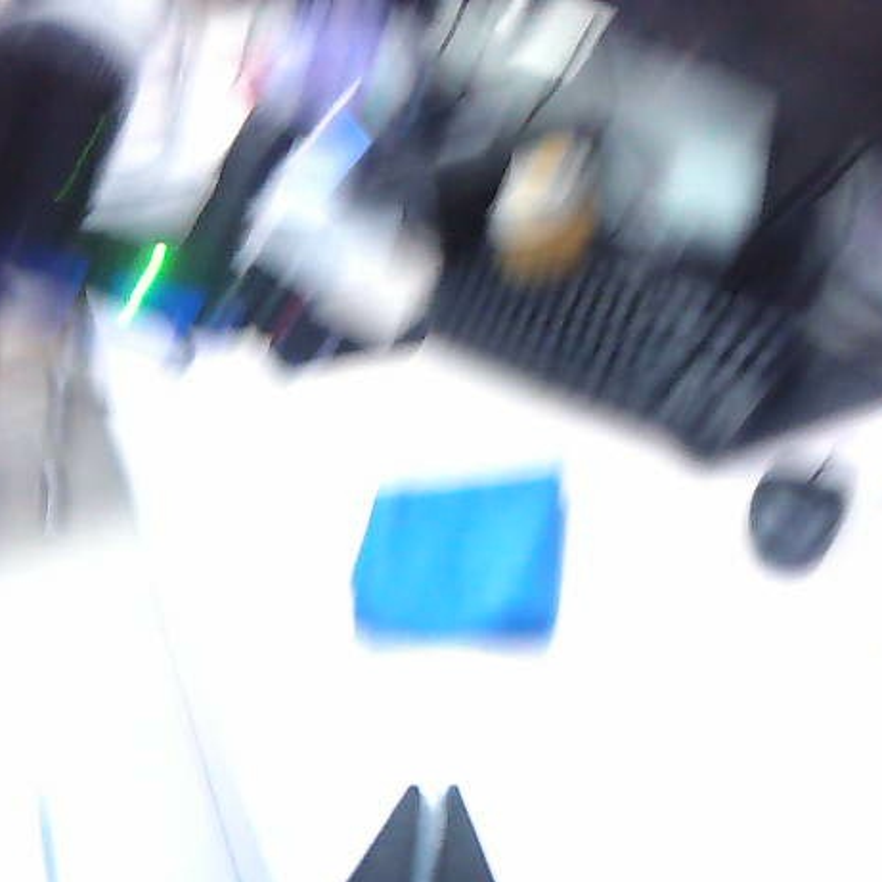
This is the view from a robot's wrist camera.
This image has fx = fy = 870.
1. Can you estimate how wide the rag actually is?
approx. 5.8in
